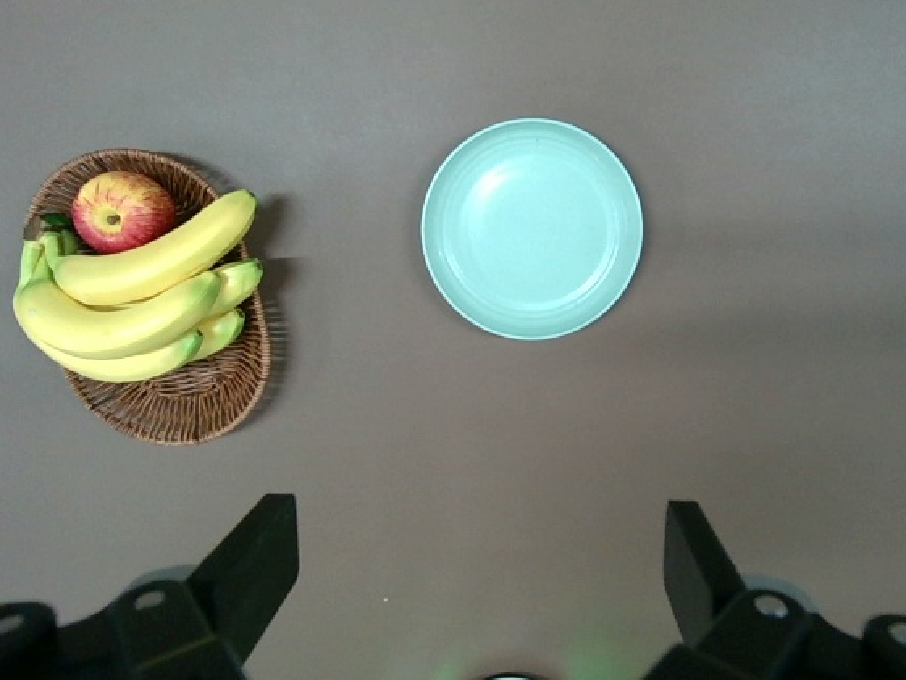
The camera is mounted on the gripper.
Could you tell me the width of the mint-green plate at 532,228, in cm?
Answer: 20 centimetres
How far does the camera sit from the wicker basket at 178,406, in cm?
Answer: 61 centimetres
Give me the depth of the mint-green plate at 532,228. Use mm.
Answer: 579 millimetres
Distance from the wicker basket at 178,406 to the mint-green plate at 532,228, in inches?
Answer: 15 inches
